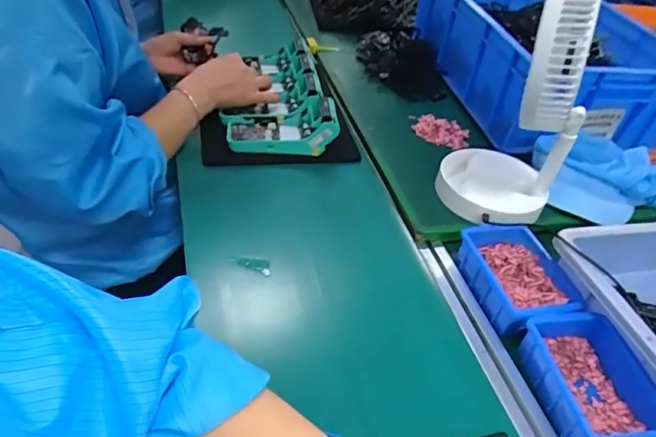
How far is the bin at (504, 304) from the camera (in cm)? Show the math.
Opposite edges: (463, 229), (524, 329)
Physical size ≈ 14.6 cm
Size in the image = √((524 - 463)² + (329 - 229)²) = 117 px
Focal length ≈ 470 px
Distance from the camera = focal length · physical size / size in the image = 470 · 14.6 / 117 = 58.6 cm
